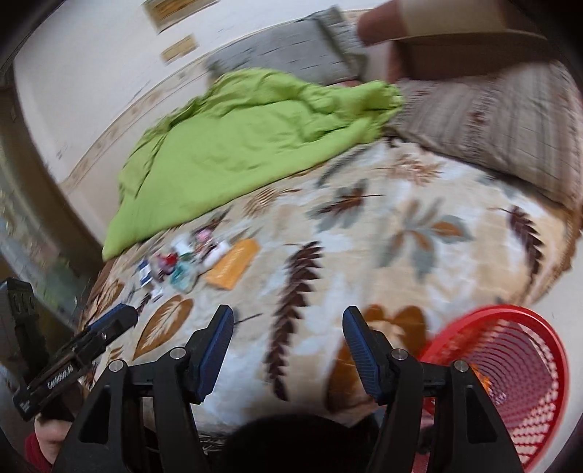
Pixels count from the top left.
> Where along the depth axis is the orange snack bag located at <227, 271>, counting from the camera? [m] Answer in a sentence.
The estimated depth of the orange snack bag located at <227, 271> from the camera is 0.356m.
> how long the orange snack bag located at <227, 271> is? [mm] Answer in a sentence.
The true length of the orange snack bag located at <227, 271>, not its pixel size, is 104mm.
